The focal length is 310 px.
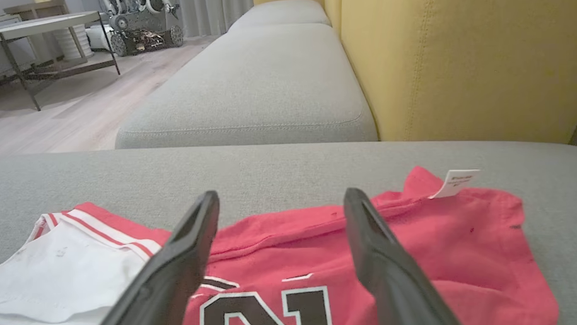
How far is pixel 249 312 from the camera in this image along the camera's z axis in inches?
7.49

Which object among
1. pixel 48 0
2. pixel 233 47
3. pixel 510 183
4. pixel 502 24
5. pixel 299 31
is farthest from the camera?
pixel 48 0

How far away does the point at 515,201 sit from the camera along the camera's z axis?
25.7cm

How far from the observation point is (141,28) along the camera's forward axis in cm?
308.3

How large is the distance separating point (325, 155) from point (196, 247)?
1.114ft

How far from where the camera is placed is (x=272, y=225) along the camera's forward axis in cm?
24.4

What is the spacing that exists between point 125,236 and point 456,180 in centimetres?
28.8

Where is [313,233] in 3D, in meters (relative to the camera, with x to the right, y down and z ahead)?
(0.019, 0.054, 0.236)

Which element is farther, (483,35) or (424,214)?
(483,35)

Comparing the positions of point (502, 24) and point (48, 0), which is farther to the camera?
point (48, 0)

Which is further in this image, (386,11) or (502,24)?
(386,11)

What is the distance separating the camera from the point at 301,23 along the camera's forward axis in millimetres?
1460

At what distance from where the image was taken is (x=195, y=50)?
2.973 metres

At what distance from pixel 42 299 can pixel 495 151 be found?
1.642ft

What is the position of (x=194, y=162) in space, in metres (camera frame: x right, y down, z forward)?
(-0.129, 0.000, 0.421)

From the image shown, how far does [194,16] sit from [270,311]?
397.0 centimetres

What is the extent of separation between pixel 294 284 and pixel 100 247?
0.185 metres

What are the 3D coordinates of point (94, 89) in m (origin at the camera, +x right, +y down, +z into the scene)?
(-1.361, -0.509, 2.129)

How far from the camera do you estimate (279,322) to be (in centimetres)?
18.7

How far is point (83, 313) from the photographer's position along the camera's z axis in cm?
18.2

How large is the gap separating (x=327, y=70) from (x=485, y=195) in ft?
2.033

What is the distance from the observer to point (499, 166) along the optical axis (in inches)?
14.70

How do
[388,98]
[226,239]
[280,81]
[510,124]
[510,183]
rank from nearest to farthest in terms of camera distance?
[226,239]
[510,183]
[510,124]
[388,98]
[280,81]
